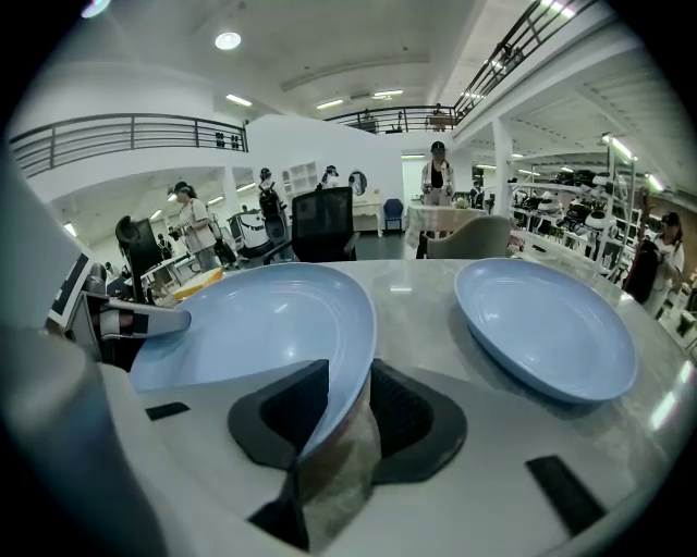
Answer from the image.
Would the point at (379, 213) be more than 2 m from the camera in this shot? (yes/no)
yes
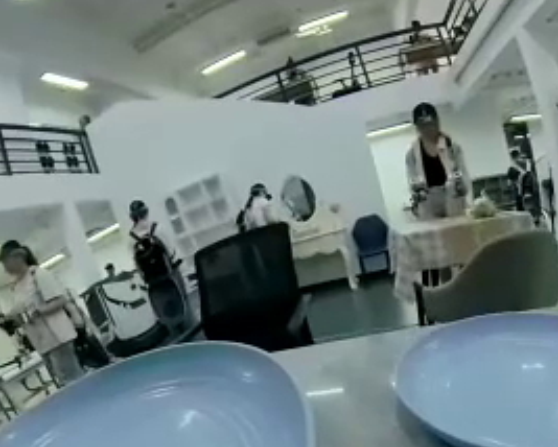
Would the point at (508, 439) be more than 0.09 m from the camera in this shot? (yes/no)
yes
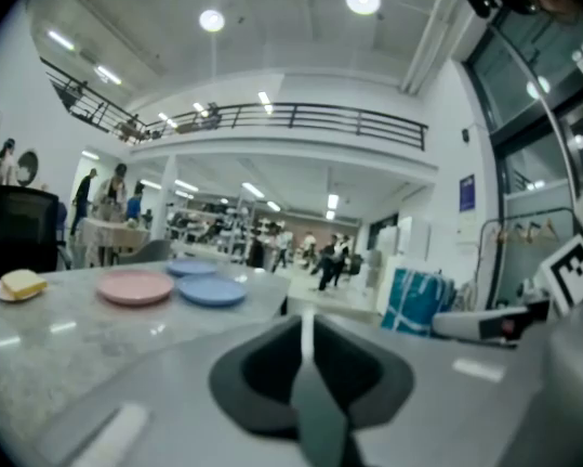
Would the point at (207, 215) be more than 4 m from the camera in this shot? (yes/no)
no
